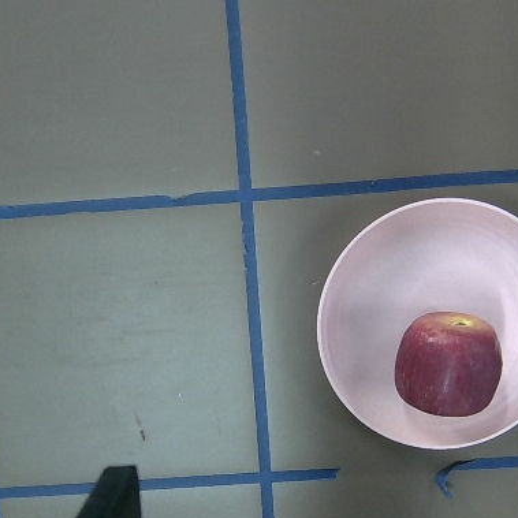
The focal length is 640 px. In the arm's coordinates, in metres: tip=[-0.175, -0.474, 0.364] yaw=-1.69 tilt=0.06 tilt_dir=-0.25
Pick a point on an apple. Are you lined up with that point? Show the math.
Apple: at (447, 361)
Going straight down, the gripper lands at: (305, 307)
Offset right in the image: about 0.097 m
Offset up in the image: about -0.030 m
Image right, in the arm's axes = (cos(yaw), sin(yaw)) = (cos(-1.69), sin(-1.69)) = (-0.119, -0.993)
Image up, in the arm's axes = (-sin(yaw), cos(yaw)) = (0.993, -0.119)
Move = offset right * image right + offset up * image up = 0.097 * (-0.119, -0.993) + (-0.030) * (0.993, -0.119) = (-0.041, -0.093) m
Goal = tip + move = (-0.175, -0.474) + (-0.041, -0.093) = (-0.216, -0.567) m
Distance to move = sqrt((-0.041)^2 + (-0.093)^2) = 0.102 m
Lined up (within 0.02 m)? 0.102 >= 0.02, so no
